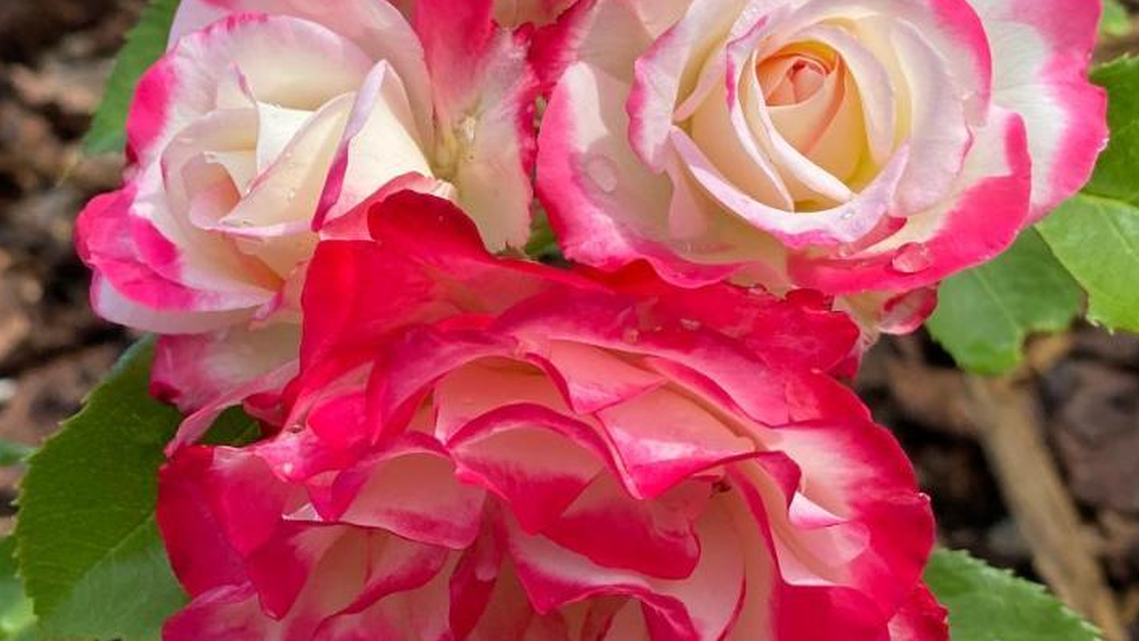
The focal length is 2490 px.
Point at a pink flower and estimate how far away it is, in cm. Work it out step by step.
Location: (555, 554)
Edges: (160, 503), (943, 619)
Apparent span = √((943 - 160)² + (619 - 503)²) = 792 px
True span ≈ 8.1 cm
Depth = focal length × true span / apparent span = 2490 × 8.1 / 792 = 25.5 cm
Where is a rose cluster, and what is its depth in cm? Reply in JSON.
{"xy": [609, 393], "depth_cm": 24.7}
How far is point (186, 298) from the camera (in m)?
0.263
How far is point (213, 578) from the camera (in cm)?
27.1
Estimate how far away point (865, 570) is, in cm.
25.5
